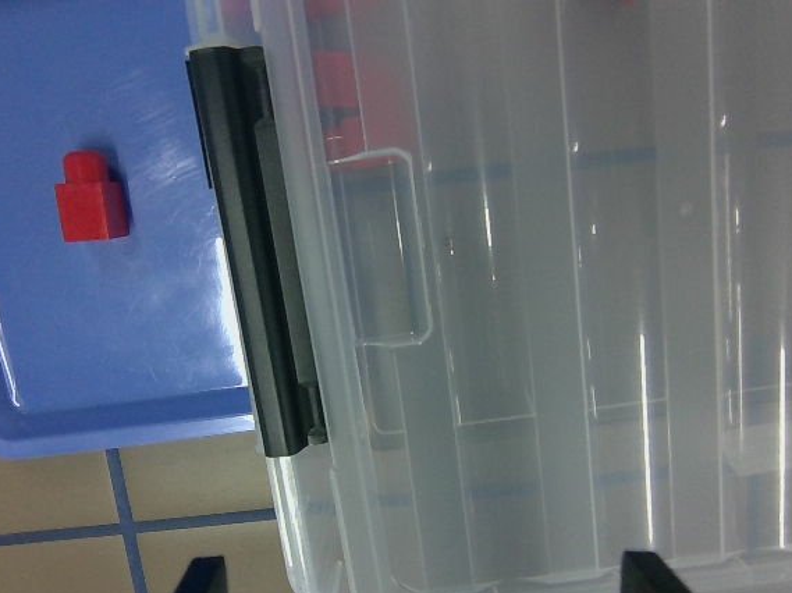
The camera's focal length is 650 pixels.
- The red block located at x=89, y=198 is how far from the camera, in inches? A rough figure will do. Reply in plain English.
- Along the camera's viewing axis, the red block located at x=89, y=198 is 16 inches out.
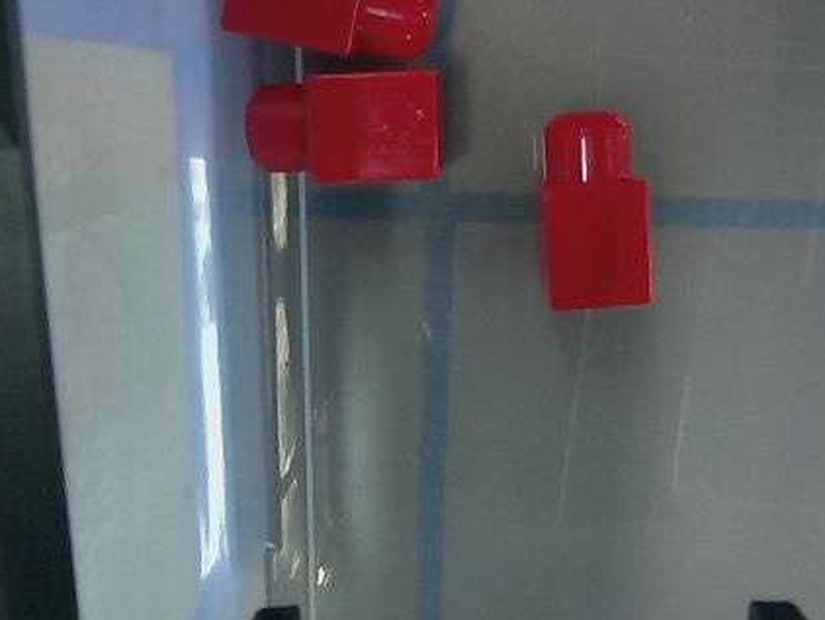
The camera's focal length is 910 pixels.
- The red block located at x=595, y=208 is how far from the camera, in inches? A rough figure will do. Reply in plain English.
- Along the camera's viewing axis, the red block located at x=595, y=208 is 10 inches out.
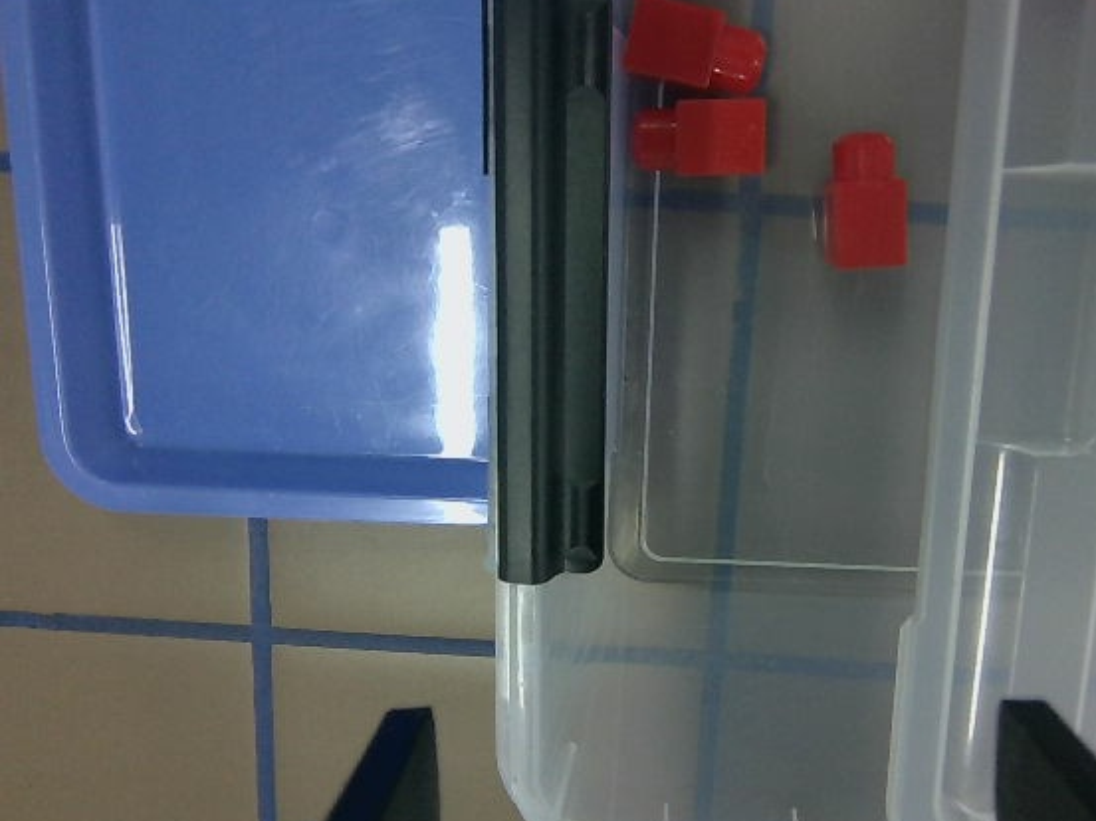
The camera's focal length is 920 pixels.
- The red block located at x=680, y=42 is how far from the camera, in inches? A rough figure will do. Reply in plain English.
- Along the camera's viewing axis, the red block located at x=680, y=42 is 15 inches out.
